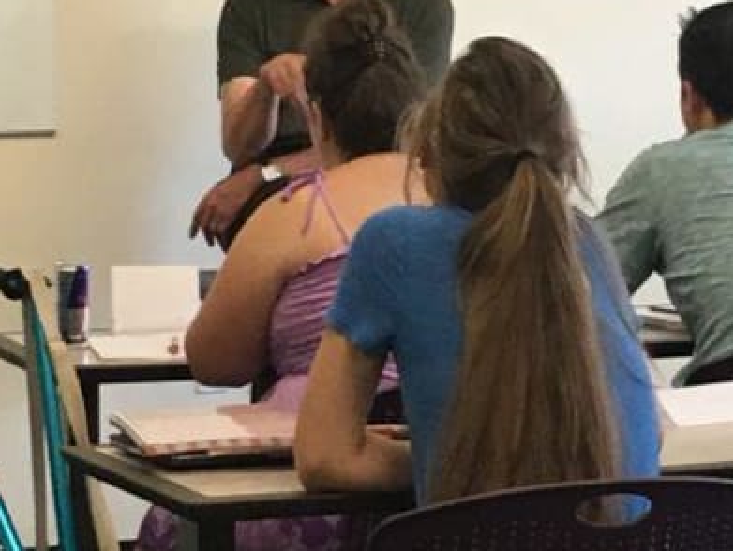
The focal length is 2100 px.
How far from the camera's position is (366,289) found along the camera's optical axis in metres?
2.34

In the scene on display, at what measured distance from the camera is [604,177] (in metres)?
5.21

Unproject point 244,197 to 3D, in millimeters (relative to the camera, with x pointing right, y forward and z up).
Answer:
(-238, 4121, 152)

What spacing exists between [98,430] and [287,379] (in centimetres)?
116

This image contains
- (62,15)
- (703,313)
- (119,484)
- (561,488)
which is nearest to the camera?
(561,488)

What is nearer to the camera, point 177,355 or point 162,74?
point 177,355

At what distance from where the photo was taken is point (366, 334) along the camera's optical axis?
2.34 m

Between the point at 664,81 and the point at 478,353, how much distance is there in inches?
119

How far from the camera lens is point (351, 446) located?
2367 mm

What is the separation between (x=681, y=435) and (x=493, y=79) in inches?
24.3

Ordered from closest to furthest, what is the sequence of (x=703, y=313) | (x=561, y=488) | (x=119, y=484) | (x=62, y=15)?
(x=561, y=488), (x=119, y=484), (x=703, y=313), (x=62, y=15)

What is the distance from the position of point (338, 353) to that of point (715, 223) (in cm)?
117

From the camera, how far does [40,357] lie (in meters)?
2.93

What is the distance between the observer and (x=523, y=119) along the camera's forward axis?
238 centimetres

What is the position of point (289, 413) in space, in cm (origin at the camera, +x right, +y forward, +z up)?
(-10, 279, -18)

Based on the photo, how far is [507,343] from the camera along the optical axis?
2.28 meters

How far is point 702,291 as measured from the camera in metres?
3.41

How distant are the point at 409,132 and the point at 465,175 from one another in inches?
6.6

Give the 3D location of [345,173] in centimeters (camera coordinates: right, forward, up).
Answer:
(-3, 287, 14)

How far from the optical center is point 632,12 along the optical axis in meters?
5.15

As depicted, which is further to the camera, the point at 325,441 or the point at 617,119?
the point at 617,119

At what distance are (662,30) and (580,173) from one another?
2.83 m

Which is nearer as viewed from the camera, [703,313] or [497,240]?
[497,240]
